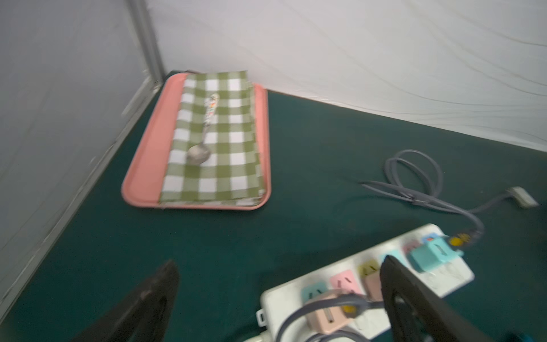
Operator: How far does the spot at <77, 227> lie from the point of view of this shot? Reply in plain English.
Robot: About 0.251 metres.
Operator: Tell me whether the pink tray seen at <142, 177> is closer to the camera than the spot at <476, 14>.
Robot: Yes.
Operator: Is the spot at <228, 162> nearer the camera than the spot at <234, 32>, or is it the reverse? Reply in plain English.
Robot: Looks like the spot at <228, 162>.
